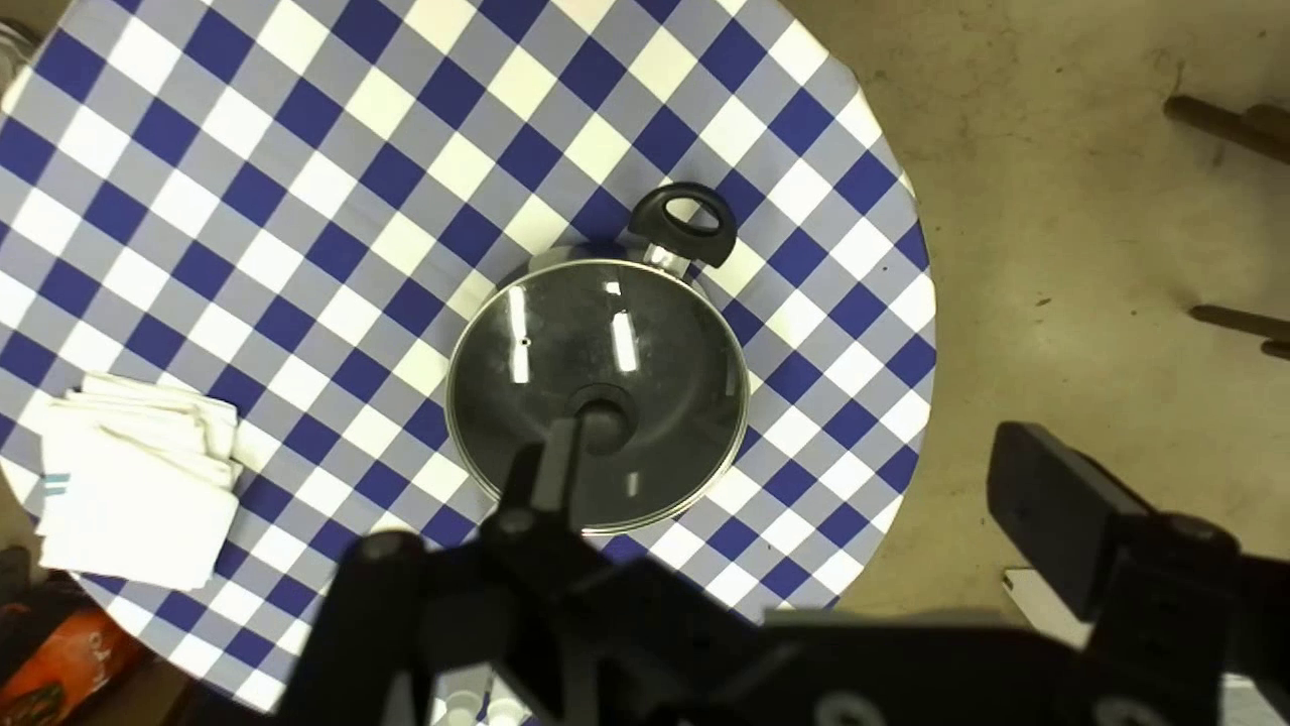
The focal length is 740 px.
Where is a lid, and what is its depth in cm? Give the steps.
Location: (598, 344)
Endpoints: (463, 334), (737, 448)
Size in pixels = √((737 − 463)² + (448 − 334)²) = 297 px
Physical size ≈ 24.5 cm
Distance = focal length × physical size ÷ size in pixels = 740 × 24.5 ÷ 297 = 61.0 cm
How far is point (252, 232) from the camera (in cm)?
65.1
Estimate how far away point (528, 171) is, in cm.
63.6
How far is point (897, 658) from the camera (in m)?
0.091
